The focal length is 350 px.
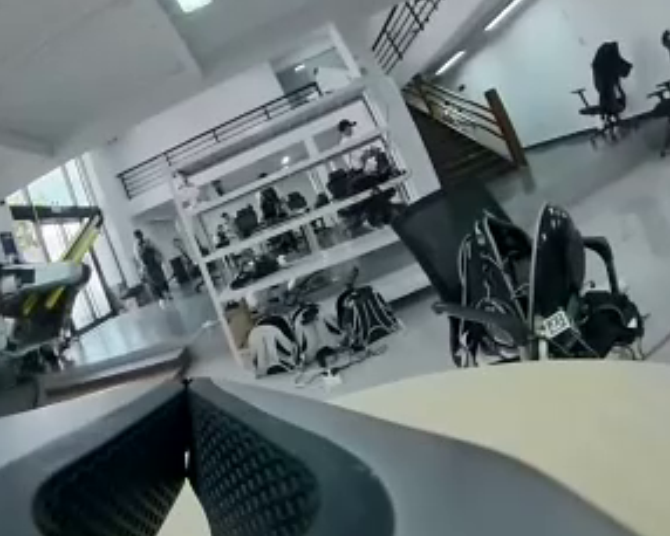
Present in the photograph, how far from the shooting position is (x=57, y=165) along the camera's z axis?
9.550 ft

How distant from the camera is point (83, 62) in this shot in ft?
6.457

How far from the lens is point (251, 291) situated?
2847 mm

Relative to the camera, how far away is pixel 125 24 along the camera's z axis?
6.123 ft

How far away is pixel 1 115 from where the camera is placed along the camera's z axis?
6.227 feet

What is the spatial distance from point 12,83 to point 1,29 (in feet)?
2.221

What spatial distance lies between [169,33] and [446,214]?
2.256 m

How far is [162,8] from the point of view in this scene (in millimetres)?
1708

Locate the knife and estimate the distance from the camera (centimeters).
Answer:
(50, 298), 33.8 centimeters

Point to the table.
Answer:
(650, 457)

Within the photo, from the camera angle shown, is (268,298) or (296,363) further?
(268,298)

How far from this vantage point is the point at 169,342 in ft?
12.113

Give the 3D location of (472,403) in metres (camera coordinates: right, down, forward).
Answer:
(0.237, 0.226, 0.623)

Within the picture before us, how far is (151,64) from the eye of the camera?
8.473 feet

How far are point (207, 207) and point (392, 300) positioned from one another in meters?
1.795

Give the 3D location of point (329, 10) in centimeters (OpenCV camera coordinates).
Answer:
(12.3, -249.0, 304.3)

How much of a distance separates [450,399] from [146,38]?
304.4 cm

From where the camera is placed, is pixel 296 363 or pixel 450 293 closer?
pixel 450 293

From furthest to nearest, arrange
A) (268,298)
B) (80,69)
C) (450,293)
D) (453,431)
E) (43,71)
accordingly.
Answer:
(268,298) → (80,69) → (43,71) → (450,293) → (453,431)
